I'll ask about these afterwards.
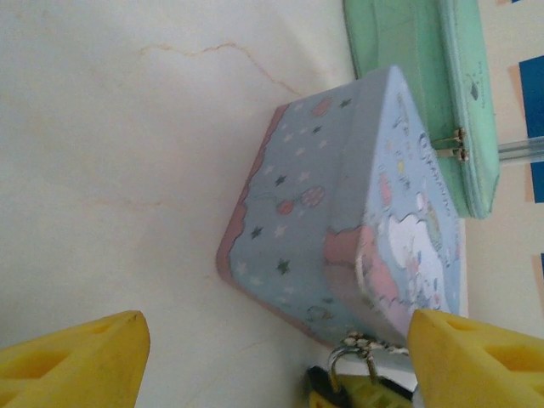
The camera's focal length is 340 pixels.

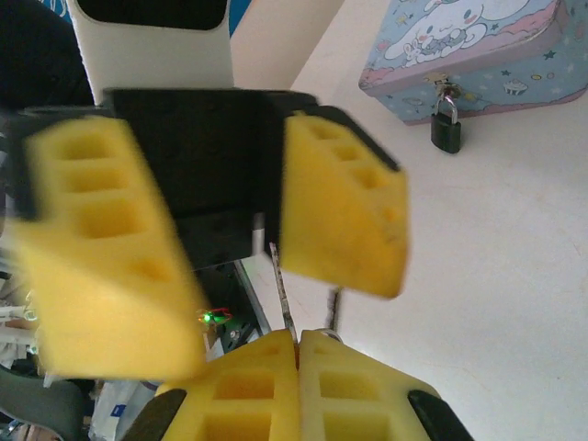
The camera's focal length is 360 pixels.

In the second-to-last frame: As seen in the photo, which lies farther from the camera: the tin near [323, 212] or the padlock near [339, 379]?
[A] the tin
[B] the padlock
[B] the padlock
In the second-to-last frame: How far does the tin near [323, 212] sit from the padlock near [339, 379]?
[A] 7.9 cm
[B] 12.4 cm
[B] 12.4 cm
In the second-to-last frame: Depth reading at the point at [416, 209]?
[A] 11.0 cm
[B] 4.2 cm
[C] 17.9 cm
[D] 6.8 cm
[C] 17.9 cm
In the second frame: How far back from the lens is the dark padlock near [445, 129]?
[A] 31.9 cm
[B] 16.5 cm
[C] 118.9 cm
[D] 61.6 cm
[A] 31.9 cm
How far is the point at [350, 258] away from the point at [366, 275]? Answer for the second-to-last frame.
1.0 cm
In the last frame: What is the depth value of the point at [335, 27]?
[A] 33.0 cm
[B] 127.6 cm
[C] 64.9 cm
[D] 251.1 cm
[C] 64.9 cm
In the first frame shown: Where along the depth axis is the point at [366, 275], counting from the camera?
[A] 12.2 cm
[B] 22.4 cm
[A] 12.2 cm
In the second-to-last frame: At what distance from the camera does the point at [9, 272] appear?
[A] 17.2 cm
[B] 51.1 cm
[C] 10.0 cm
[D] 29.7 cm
[C] 10.0 cm
